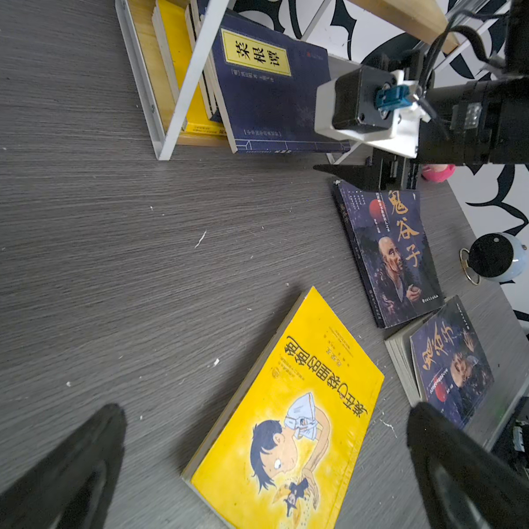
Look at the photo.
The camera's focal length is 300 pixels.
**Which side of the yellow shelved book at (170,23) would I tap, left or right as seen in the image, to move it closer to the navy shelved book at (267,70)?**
Left.

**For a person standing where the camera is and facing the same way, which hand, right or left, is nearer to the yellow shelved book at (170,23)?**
Left.

